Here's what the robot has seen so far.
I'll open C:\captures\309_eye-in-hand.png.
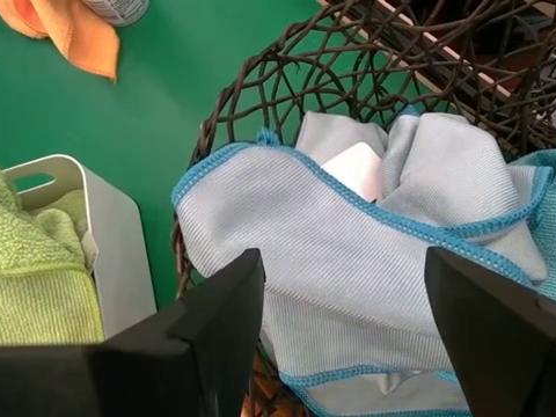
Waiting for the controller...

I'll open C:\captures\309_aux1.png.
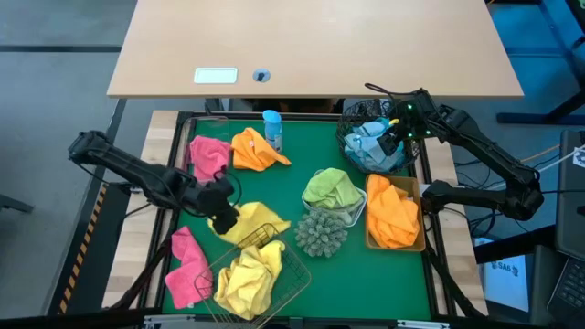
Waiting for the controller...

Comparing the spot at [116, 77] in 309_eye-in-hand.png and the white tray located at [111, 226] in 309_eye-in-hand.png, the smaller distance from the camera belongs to the white tray located at [111, 226] in 309_eye-in-hand.png.
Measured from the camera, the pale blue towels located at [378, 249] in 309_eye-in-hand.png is 16 centimetres away.
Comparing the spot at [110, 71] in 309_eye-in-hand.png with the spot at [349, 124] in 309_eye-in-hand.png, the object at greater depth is the spot at [110, 71] in 309_eye-in-hand.png.
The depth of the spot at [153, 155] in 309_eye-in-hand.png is 36 centimetres.
